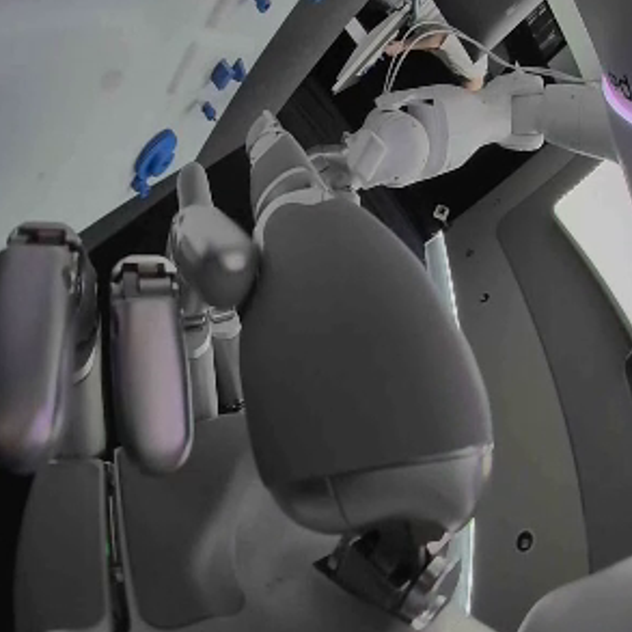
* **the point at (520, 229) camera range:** 2.21 m
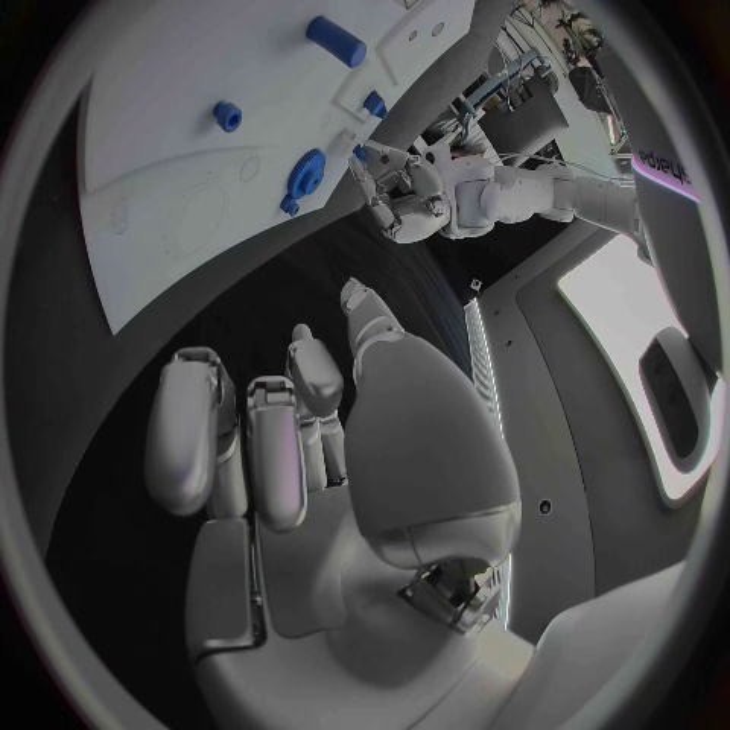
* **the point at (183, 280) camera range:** 0.16 m
